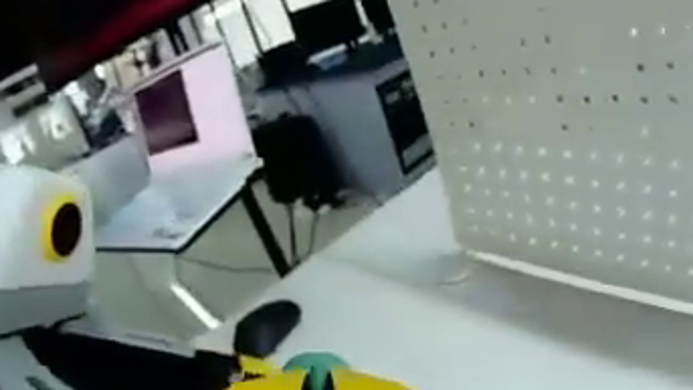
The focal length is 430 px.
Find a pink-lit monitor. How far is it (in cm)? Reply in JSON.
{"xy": [192, 120], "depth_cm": 84.5}
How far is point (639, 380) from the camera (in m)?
0.247
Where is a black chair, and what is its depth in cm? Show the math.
Location: (293, 156)
Edge pixels: (281, 114), (314, 211)
Apparent size = sqrt((314 - 281)**2 + (211 - 114)**2) = 102 px
Actual size ~ 68.6 cm
Distance = focal length * actual size / apparent size = 430 * 68.6 / 102 = 289.2 cm
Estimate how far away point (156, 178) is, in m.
0.932
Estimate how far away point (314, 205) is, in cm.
286.0
